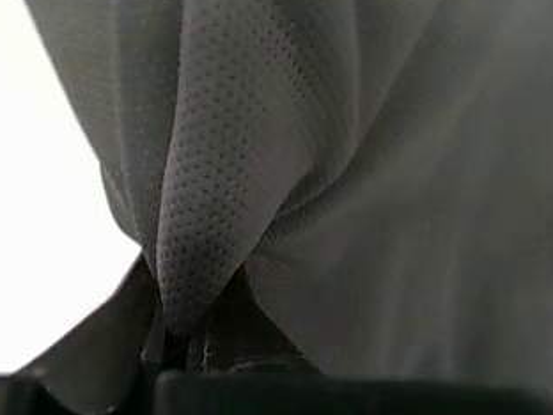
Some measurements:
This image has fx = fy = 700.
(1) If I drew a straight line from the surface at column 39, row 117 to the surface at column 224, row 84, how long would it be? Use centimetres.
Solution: Roughly 17.9 centimetres
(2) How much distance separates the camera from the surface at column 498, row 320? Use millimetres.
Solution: Roughly 219 millimetres
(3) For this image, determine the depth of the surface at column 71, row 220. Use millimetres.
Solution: Roughly 265 millimetres
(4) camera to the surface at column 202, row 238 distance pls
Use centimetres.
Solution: Roughly 10.5 centimetres
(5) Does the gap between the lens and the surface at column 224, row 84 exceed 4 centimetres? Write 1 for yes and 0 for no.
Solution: 1
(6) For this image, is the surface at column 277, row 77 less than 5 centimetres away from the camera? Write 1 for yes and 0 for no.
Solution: 0
